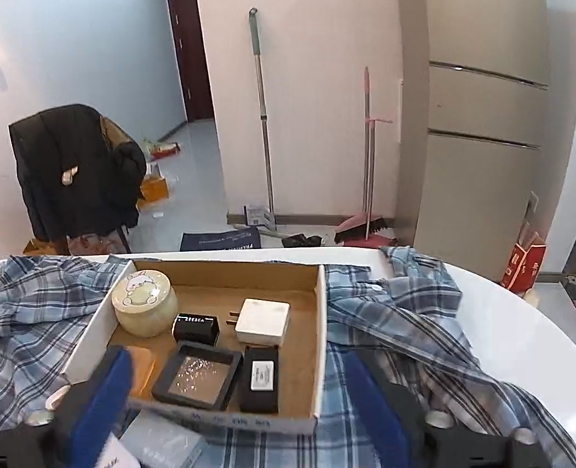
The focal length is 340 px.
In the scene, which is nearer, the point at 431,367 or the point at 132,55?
the point at 431,367

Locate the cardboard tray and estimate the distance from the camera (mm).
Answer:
(322, 334), 295 mm

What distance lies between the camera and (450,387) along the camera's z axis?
25.5cm

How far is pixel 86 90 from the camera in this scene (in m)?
2.185

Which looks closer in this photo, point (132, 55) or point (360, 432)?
point (360, 432)

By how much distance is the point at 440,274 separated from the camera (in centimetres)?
37.4

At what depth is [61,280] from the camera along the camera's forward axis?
1.273 feet

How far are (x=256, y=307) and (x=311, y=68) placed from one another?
141.5 cm

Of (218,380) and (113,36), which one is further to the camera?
(113,36)

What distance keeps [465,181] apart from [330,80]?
76.3cm

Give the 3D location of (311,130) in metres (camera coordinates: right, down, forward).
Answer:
(0.128, -0.512, 1.619)

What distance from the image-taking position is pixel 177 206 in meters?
2.225

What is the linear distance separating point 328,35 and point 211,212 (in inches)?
51.26

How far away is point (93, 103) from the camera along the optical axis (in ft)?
7.599

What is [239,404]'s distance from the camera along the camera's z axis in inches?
10.35

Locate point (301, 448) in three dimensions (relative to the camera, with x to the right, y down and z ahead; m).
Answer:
(0.018, 0.177, 0.241)

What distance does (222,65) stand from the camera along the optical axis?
1.493 m

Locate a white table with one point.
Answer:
[565, 387]

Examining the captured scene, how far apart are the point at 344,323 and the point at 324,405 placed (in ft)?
0.296
